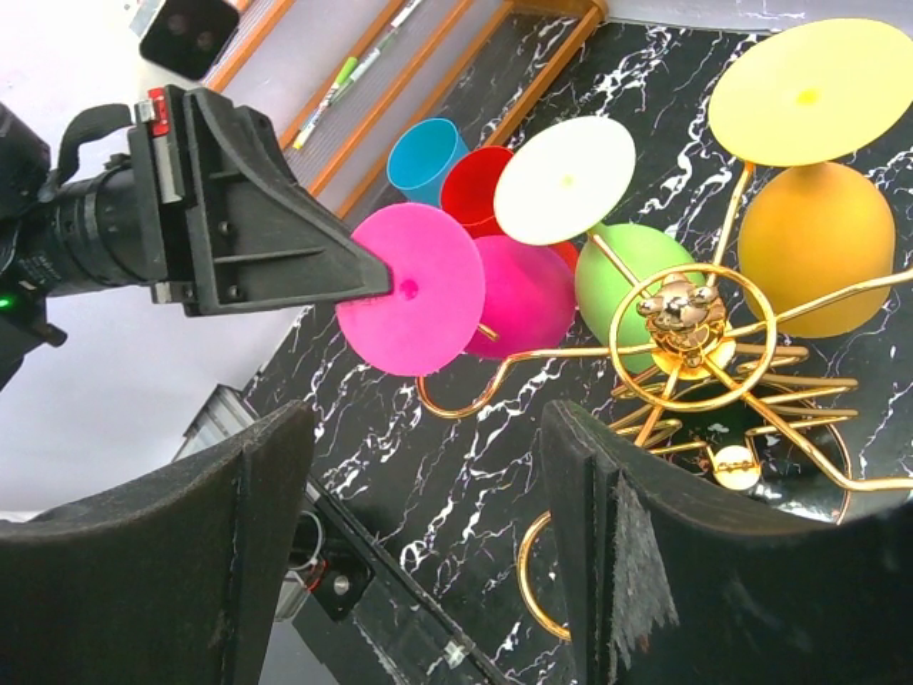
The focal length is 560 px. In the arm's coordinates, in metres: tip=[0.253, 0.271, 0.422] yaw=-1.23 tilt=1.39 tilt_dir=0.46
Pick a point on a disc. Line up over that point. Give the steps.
Disc: at (819, 89)
Where the gripper would land: (689, 561)
Offset right in the picture ≈ 0.132 m
Offset up in the picture ≈ 0.147 m
Picture right, in the arm's axes = (cos(yaw), sin(yaw)) = (cos(-1.23), sin(-1.23)) = (0.334, -0.942)
Picture up, in the arm's axes = (-sin(yaw), cos(yaw)) = (0.942, 0.334)
Move = offset right · picture right + offset up · picture up = 0.132 · (0.334, -0.942) + 0.147 · (0.942, 0.334) = (0.183, -0.075) m
New position = tip + move = (0.253, 0.271) + (0.183, -0.075) = (0.436, 0.196) m
Distance to move = √(0.183² + (-0.075)²) = 0.198 m
Lined up before moving (within 0.02 m)? 0.198 ≥ 0.02, so no
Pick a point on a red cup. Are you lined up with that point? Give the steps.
Red cup: at (467, 193)
Where the gripper would land: (689, 561)
Offset right in the picture ≈ -0.119 m
Offset up in the picture ≈ 0.330 m
Picture right, in the arm's axes = (cos(yaw), sin(yaw)) = (cos(-1.23), sin(-1.23)) = (0.334, -0.942)
Picture up, in the arm's axes = (-sin(yaw), cos(yaw)) = (0.942, 0.334)
Move = offset right · picture right + offset up · picture up = -0.119 · (0.334, -0.942) + 0.330 · (0.942, 0.334) = (0.271, 0.222) m
New position = tip + move = (0.253, 0.271) + (0.271, 0.222) = (0.524, 0.493) m
Distance to move = √(0.271² + 0.222²) = 0.350 m
Lined up (within 0.02 m)? 0.350 ≥ 0.02, so no
